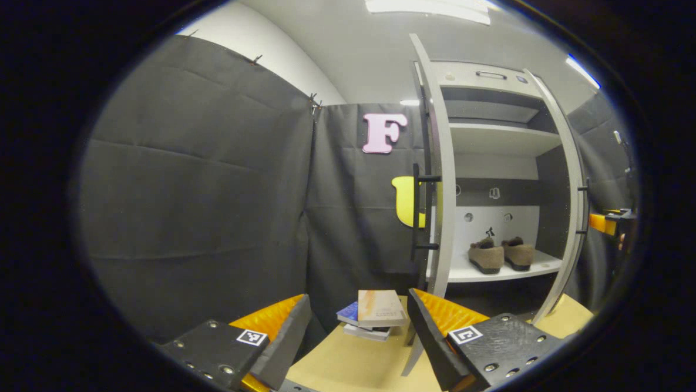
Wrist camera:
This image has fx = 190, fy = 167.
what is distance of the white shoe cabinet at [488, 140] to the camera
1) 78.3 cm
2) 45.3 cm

2

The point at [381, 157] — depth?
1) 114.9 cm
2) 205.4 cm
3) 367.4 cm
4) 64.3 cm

1

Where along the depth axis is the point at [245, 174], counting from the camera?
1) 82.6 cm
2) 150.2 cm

1

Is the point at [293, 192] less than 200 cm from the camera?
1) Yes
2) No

1

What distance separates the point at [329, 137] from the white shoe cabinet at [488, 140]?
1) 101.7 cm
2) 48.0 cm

1

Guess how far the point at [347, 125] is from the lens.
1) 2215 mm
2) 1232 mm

2

